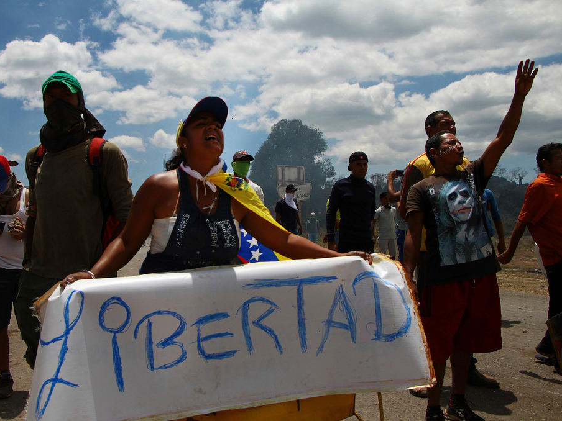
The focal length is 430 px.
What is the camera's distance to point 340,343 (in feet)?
6.45

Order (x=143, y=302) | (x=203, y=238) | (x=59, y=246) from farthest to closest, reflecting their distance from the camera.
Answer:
(x=59, y=246) > (x=203, y=238) > (x=143, y=302)

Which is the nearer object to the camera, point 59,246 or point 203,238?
point 203,238

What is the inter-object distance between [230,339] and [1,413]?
2.61 meters

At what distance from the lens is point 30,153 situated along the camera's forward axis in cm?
281

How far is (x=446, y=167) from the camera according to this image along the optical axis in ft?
10.00

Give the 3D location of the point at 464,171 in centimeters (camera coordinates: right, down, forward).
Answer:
(127, -27, 306)

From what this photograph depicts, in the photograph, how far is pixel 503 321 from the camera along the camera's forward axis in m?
5.76

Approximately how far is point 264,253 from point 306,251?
0.82 m

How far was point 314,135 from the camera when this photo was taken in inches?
3128

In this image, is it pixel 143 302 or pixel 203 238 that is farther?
pixel 203 238

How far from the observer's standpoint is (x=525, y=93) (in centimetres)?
291

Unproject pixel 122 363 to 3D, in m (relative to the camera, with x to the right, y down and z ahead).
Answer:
(-0.63, 0.61, 1.70)

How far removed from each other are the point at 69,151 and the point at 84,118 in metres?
0.31

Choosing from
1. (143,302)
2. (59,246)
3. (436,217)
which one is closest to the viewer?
(143,302)

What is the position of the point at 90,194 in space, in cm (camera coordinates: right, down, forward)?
(-114, -10, 255)

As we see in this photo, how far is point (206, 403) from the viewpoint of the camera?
1766 mm

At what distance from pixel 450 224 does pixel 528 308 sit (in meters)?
4.65

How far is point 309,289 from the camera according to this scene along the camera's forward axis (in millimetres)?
1958

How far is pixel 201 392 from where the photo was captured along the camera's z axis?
177 centimetres

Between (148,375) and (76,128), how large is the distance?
1676 millimetres

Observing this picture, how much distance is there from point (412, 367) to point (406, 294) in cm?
33
